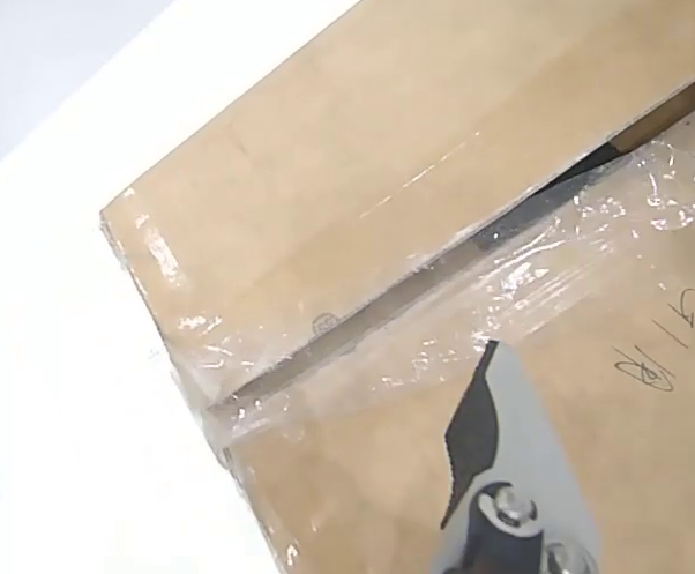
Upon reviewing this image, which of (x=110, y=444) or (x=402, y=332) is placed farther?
(x=110, y=444)

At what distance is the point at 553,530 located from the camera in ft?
0.308

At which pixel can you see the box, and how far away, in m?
(411, 52), 0.239 m

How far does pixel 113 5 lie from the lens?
143.6 centimetres

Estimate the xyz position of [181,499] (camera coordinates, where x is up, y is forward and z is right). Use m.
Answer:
(-0.146, 0.359, -0.111)

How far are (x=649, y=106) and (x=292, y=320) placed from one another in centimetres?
13.9

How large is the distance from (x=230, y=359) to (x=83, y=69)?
147.3cm

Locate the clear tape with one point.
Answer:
(596, 248)

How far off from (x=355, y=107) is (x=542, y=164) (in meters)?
0.074

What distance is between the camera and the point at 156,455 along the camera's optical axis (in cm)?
37.2

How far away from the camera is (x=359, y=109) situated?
0.773 ft

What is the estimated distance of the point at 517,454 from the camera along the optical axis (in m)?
0.104

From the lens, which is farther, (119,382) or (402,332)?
(119,382)

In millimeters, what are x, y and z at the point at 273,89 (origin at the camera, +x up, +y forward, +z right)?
(88, 250, -33)

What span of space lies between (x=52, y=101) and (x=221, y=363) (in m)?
1.474

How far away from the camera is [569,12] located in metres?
0.230

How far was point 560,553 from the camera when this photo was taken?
0.091 metres

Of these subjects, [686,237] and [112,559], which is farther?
[112,559]

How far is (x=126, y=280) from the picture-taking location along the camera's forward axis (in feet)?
1.391
